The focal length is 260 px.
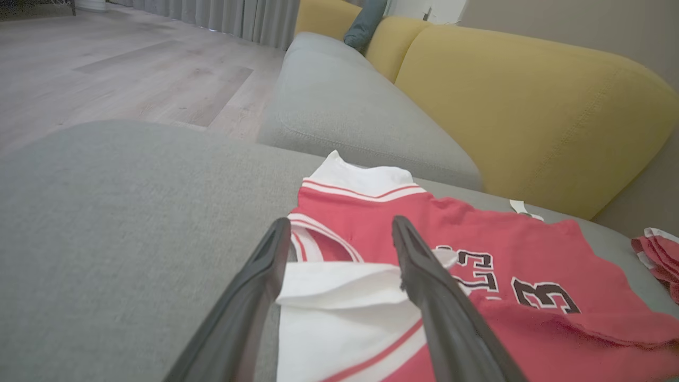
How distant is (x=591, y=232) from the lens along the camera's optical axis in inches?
17.77

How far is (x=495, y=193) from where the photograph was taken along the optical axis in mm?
686

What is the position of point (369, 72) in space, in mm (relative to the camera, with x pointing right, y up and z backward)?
(150, 650, -1293)

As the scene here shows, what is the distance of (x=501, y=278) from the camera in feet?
0.802

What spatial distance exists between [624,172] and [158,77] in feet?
6.558

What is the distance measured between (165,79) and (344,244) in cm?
171.7

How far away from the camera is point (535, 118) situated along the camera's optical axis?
1.976 ft

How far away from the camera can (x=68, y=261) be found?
0.157m

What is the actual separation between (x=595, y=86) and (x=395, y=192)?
21.79 inches

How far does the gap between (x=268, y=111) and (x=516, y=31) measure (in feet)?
3.932

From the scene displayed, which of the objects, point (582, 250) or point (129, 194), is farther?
point (582, 250)

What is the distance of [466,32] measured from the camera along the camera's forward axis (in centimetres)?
100.3

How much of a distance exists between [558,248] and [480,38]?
0.861 m

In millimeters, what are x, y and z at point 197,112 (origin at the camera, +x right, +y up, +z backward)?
(-677, 426, -1215)

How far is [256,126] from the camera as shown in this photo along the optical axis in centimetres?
128.7

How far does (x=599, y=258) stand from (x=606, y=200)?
459mm

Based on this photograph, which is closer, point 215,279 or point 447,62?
point 215,279

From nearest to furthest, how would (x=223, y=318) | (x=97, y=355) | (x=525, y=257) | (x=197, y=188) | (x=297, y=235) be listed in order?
1. (x=223, y=318)
2. (x=97, y=355)
3. (x=297, y=235)
4. (x=197, y=188)
5. (x=525, y=257)

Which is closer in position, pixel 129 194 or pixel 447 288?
pixel 447 288

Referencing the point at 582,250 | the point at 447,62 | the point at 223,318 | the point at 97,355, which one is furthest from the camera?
the point at 447,62

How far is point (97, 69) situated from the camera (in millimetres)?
1274

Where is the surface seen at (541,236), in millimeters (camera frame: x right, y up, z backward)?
(274, -47, -343)

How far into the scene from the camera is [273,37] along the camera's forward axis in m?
3.184
